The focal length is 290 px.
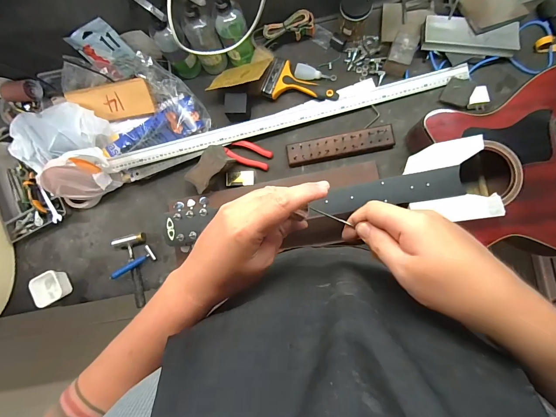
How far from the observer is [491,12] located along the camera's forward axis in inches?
24.94

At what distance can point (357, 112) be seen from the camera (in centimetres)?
70.7

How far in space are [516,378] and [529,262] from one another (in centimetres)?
104.1

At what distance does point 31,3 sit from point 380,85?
29.08 inches

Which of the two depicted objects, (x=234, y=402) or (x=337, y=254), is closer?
(x=234, y=402)

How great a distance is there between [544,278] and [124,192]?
1.354 meters

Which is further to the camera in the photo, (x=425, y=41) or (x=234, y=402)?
(x=425, y=41)

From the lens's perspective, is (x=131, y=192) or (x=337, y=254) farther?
(x=131, y=192)

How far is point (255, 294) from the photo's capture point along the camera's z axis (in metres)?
0.315

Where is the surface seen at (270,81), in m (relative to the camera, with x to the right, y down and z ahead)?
(-0.019, -0.308, 0.705)

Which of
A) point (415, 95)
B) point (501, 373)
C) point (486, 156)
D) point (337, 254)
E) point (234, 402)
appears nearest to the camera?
point (234, 402)

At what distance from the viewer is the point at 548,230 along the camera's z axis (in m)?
0.546

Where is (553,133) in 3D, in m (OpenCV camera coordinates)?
(0.519, -0.142, 0.549)

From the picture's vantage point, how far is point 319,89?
71.0cm

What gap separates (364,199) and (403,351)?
1.270ft

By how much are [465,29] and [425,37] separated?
9.3cm

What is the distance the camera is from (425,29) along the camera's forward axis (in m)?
0.660

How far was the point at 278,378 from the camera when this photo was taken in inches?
8.14

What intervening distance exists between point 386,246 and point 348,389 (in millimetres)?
145

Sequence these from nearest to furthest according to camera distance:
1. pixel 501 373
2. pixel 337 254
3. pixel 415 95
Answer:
pixel 501 373, pixel 337 254, pixel 415 95

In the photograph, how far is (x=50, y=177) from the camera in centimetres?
64.6

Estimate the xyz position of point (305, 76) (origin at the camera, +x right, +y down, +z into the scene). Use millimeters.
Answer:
(68, -323, 710)

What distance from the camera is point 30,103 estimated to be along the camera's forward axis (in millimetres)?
751
